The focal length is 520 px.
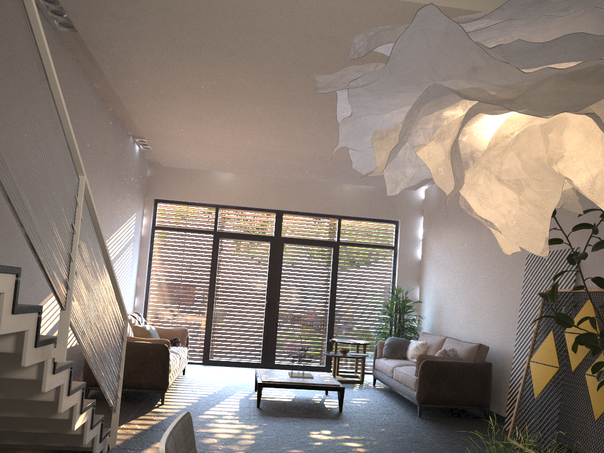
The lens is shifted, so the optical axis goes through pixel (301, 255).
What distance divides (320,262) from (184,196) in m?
2.77

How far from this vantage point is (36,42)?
211cm

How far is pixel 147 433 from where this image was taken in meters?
4.72

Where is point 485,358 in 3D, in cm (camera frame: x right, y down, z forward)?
(229, 128, 651)

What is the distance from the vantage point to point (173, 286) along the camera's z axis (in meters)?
9.45

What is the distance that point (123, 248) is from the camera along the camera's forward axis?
26.2ft

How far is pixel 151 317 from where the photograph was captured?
30.7ft

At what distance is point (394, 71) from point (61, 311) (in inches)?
92.3

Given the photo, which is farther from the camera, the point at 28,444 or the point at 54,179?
the point at 28,444

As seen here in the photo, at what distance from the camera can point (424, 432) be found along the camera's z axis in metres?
5.53

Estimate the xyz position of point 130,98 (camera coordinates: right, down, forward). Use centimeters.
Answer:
(-194, -177, 592)

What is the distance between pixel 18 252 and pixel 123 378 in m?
2.12

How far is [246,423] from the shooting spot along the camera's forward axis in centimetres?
536

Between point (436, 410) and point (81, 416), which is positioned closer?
point (81, 416)

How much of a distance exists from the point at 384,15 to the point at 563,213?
9.94 ft

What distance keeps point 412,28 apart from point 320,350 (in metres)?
9.02

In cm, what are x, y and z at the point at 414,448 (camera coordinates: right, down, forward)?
(105, 180, 486)

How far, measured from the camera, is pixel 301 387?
6205mm

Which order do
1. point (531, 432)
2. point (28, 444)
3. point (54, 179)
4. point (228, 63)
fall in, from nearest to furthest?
point (54, 179) → point (28, 444) → point (228, 63) → point (531, 432)

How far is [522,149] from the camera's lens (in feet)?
3.60

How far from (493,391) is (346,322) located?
3.53 m

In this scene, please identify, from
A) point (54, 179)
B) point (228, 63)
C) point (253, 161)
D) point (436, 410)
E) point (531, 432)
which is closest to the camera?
point (54, 179)

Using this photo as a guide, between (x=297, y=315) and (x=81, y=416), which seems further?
(x=297, y=315)
